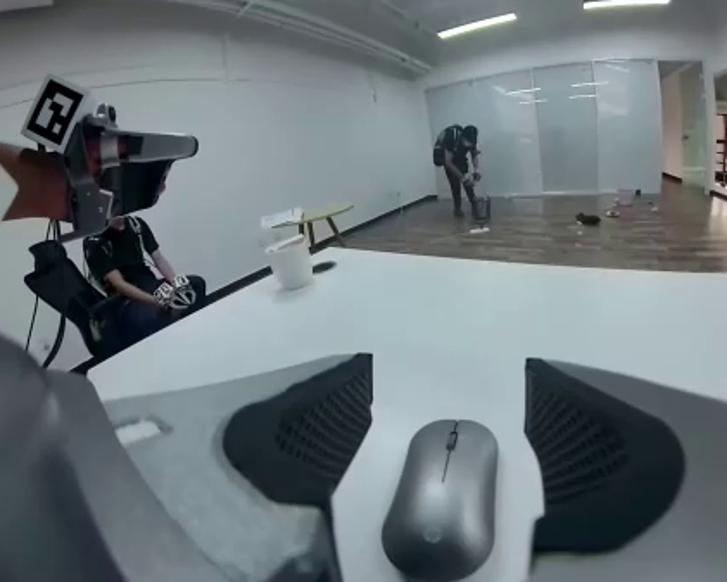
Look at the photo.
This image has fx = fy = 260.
[INFO] pixel <299, 126> depth (feet): 8.7
[INFO] viewer distance to pixel <498, 137> (feet): 10.9
[INFO] depth of pixel <544, 107> (feet): 8.6
[INFO] depth to pixel <619, 256> (feet): 4.3
[INFO] viewer distance to pixel <517, 213> (feet): 9.2
[INFO] farther one between pixel <556, 213> and pixel <458, 208>: pixel <458, 208>
